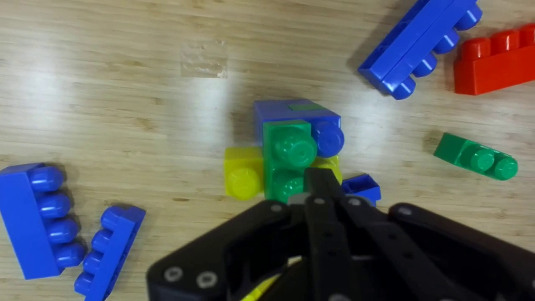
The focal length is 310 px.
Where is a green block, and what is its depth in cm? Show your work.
Location: (469, 155)
Opposite edges: (472, 171), (481, 144)
Apparent size = √((481 - 472)² + (171 - 144)²) = 28 px
Real size ≈ 3.0 cm
Depth = focal length · real size / apparent size = 310 · 3.0 / 28 = 33.2 cm
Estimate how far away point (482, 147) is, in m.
0.323
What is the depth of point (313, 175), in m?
0.158
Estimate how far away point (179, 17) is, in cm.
30.9
